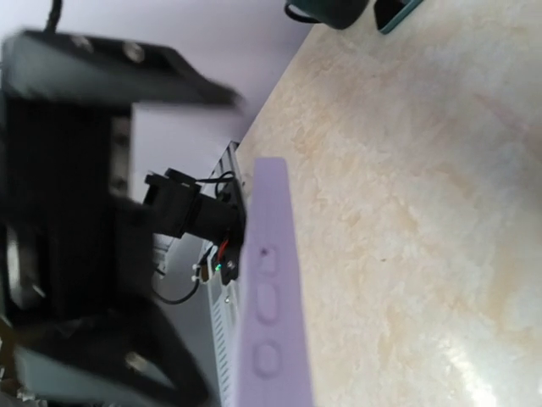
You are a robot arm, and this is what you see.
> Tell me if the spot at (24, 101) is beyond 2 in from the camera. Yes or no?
Yes
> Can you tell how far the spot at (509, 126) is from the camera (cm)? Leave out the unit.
28.3
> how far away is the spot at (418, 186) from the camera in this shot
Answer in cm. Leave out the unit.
34.5
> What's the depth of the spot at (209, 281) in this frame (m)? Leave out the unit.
0.651
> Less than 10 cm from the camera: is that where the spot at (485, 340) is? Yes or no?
No
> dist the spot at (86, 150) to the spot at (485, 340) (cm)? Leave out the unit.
24.6
